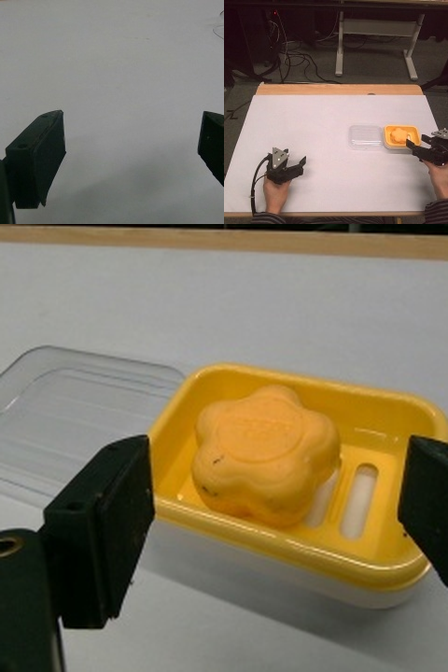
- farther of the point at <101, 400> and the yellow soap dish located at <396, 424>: The point at <101, 400>.
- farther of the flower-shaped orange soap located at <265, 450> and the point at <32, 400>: The point at <32, 400>.
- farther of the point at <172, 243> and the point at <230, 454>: The point at <172, 243>.
